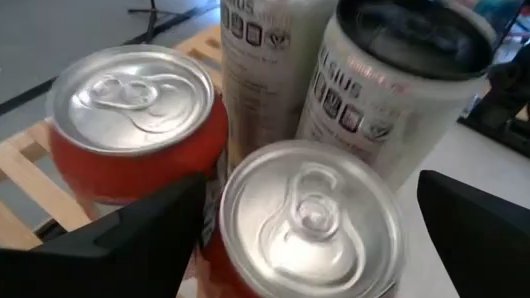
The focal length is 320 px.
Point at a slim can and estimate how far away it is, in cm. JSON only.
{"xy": [406, 53], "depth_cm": 9.9}
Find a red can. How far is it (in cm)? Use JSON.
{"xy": [137, 109], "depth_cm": 11.0}
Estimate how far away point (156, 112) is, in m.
0.11
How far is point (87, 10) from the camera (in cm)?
204.4
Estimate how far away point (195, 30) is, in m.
2.05
